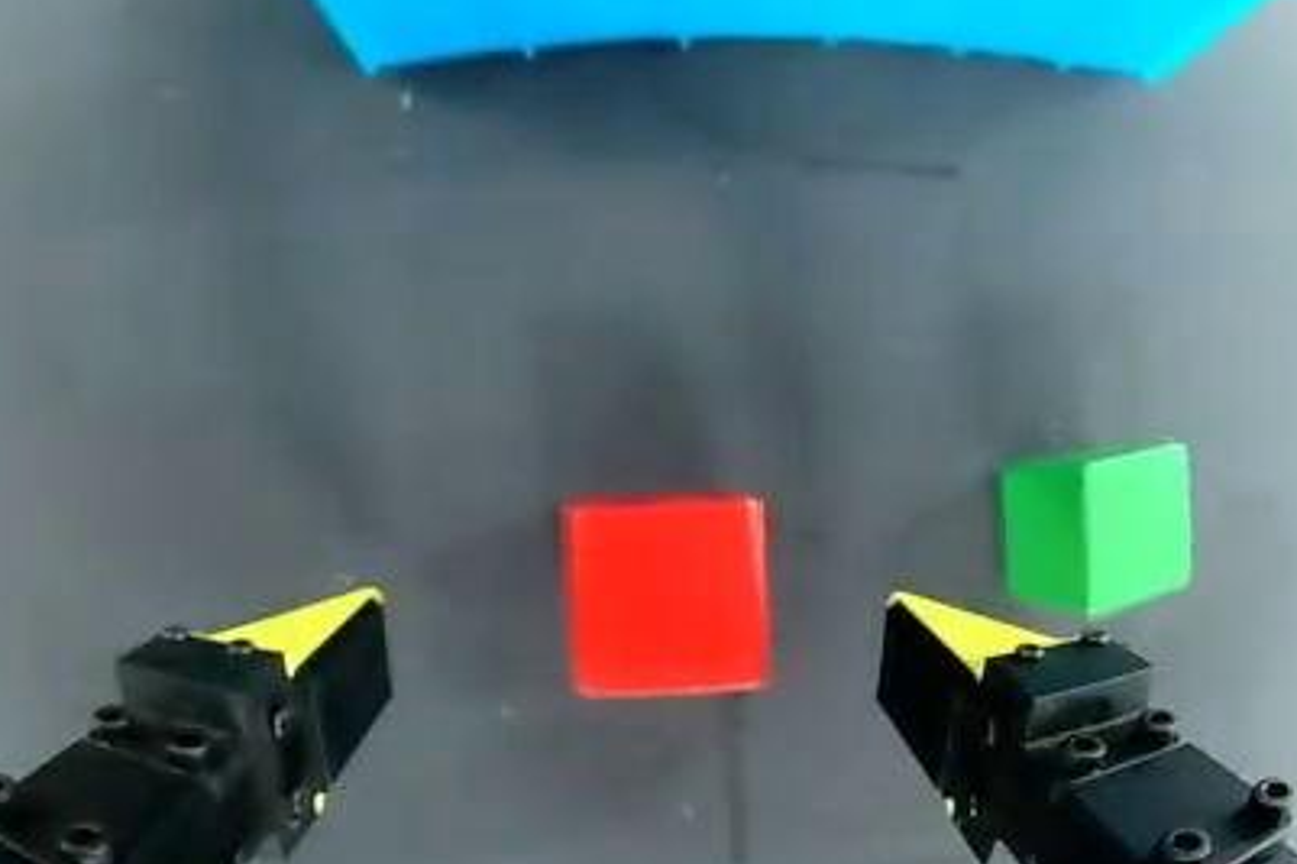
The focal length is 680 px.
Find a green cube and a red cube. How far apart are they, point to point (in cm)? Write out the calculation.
Green cube: at (1098, 522), depth ≈ 9.9 cm
Red cube: at (664, 580), depth ≈ 9.7 cm
Difference across the image ≈ 7.8 cm
Depth difference = 9.9 - 9.7 = 0.2 cm
Straight-line distance = sqrt(difference across the image^2 + depth difference^2) = sqrt(7.8^2 + 0.2^2) = 7.8 cm
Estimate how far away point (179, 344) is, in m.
0.13
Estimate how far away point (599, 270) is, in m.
0.13
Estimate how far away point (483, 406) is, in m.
0.13
